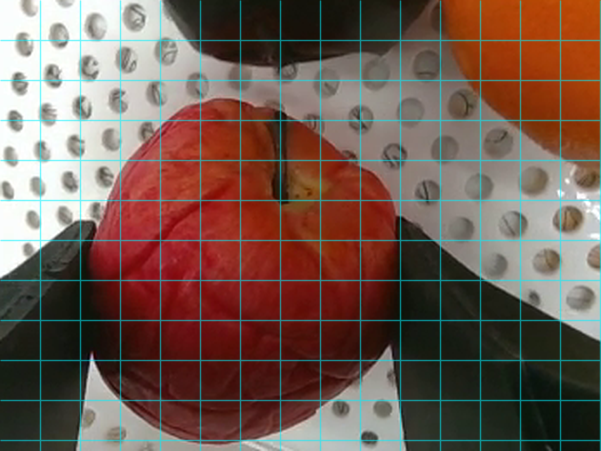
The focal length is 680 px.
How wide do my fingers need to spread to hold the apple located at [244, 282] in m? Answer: about 0.056 metres
